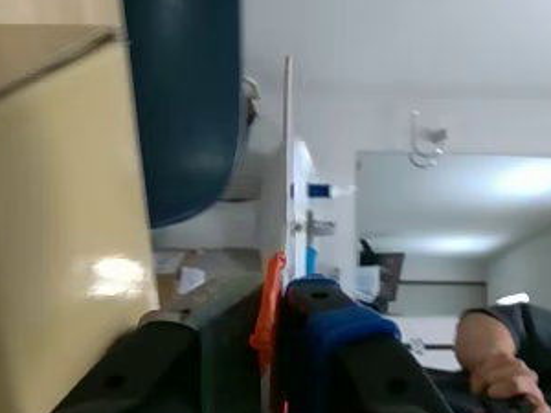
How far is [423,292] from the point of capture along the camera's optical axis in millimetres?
3145

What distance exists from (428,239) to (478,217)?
0.849ft

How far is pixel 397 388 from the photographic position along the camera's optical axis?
0.305 ft

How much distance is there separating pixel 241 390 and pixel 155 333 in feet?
0.070

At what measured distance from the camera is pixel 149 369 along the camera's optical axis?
9.3 centimetres

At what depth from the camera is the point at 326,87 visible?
9.152 feet

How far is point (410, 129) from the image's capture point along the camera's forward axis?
276.8 cm

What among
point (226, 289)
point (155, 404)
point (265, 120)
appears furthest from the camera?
point (265, 120)

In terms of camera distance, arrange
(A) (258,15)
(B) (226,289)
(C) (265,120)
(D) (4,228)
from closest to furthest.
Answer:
(B) (226,289) < (D) (4,228) < (A) (258,15) < (C) (265,120)

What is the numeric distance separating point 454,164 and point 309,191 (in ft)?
1.885

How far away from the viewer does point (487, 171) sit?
277.7 centimetres

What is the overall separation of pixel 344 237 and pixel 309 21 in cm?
80.6

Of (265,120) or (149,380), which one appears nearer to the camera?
(149,380)

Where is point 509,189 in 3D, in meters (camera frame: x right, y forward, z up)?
(0.942, 2.845, 0.068)

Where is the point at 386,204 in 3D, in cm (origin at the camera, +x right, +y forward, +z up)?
(47.0, 302.5, 0.6)

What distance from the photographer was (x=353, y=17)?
88.96 inches

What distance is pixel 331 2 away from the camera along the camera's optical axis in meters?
2.186

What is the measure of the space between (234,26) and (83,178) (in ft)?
1.480

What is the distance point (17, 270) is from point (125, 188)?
0.241ft

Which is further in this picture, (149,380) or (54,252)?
(54,252)

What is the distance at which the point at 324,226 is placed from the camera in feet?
8.814

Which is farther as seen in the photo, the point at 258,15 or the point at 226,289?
the point at 258,15

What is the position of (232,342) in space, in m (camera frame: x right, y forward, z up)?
(-0.007, 0.113, -0.021)
